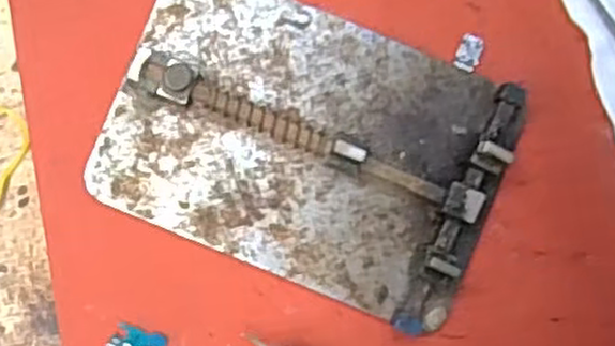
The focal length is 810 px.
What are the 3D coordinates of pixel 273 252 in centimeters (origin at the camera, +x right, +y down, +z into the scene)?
(-1.0, 2.4, 24.8)

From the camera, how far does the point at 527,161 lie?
267mm

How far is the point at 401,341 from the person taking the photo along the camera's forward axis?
256 millimetres

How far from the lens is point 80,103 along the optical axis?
9.56 inches

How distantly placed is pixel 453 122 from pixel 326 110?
39 millimetres

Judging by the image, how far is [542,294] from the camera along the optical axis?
26.3 cm

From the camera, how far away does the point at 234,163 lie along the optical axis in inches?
9.78

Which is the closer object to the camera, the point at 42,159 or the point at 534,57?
the point at 42,159

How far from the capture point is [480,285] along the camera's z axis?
261 millimetres

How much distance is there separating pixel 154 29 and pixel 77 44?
24 mm

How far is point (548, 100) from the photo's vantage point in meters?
0.27

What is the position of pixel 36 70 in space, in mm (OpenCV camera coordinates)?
(-83, -32, 244)

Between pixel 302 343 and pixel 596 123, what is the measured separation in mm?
114

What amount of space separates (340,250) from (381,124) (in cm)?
4.0

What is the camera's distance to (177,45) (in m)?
0.25

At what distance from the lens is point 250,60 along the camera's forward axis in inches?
9.90

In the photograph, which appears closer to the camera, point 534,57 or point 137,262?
point 137,262

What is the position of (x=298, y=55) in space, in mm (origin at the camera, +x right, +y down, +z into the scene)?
(-3, -36, 254)

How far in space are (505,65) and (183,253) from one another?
0.12 m

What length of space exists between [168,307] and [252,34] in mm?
88
